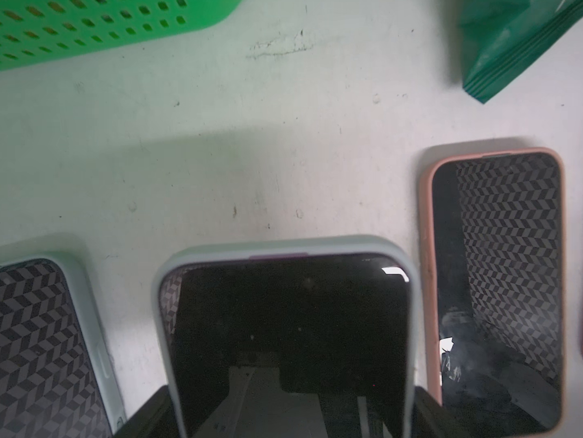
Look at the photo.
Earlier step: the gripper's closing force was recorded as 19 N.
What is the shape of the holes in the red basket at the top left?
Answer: The basket is green, with elongated, rounded holes.
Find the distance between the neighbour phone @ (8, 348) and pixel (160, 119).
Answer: ~125 mm
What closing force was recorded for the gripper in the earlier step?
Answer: The recorded closing force was 19 N.
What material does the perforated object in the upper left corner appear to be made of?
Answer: Plastic
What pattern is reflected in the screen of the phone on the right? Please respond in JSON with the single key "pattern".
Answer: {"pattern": "zigzag"}
